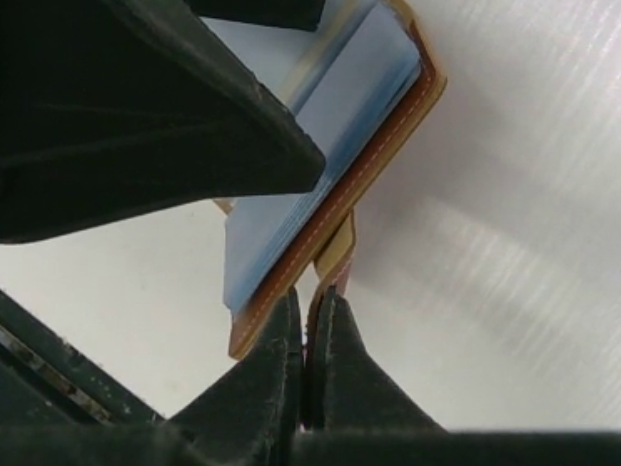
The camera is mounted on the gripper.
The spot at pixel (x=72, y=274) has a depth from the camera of 29.6 centimetres.
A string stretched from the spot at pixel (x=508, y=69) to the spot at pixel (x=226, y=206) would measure 11.6 centimetres.
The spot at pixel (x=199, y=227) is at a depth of 26.6 centimetres.
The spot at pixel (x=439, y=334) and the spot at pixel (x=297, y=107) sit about 9.6 centimetres from each other.
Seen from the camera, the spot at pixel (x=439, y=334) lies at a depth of 23.6 centimetres.
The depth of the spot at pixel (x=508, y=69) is 20.9 centimetres.
